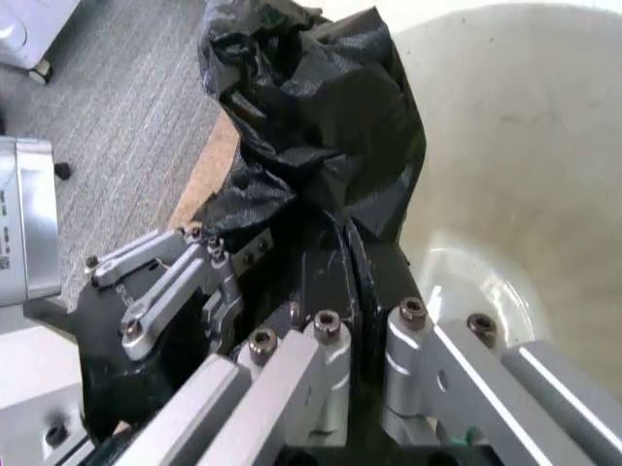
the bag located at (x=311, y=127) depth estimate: 121 mm
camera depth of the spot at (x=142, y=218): 643 mm
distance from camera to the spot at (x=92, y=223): 668 mm
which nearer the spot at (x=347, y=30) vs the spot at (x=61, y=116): the spot at (x=347, y=30)
